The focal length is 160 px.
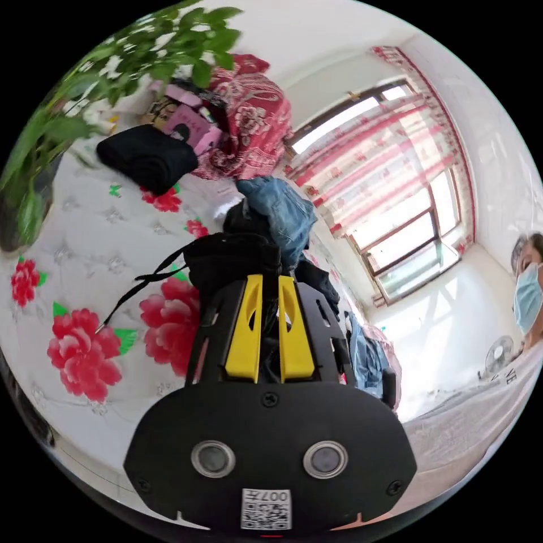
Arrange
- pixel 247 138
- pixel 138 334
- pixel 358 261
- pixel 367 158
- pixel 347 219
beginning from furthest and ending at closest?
pixel 358 261, pixel 347 219, pixel 367 158, pixel 247 138, pixel 138 334

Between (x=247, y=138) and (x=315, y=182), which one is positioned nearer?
(x=247, y=138)

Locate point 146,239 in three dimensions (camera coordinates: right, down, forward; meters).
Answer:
(-0.250, -0.071, 0.254)

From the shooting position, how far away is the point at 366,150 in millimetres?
1027

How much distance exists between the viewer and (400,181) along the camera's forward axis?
1144mm

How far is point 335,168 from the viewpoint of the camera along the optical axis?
119.3 centimetres

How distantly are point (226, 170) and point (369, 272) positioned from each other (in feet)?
7.21

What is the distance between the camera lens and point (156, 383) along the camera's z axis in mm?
160

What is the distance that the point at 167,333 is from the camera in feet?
0.71

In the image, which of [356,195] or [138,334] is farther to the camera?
[356,195]

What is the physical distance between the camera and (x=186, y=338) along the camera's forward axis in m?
0.24

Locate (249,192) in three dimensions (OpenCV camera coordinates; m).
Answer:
(-0.059, -0.216, 0.381)

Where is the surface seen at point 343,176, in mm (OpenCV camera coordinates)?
(654, -917, 1222)

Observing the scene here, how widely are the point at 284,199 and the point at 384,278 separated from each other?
97.94 inches

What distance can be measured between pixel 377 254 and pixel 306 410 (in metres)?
2.58

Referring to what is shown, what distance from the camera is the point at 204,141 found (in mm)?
423

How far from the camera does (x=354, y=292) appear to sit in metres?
2.27

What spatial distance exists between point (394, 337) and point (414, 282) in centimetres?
91.4

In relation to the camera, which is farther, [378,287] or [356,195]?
[378,287]

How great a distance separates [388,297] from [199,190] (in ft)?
8.00

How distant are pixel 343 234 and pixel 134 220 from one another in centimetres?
176.3

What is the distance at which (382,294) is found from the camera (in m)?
2.01

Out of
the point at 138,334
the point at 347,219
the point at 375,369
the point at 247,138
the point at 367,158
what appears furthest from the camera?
the point at 347,219
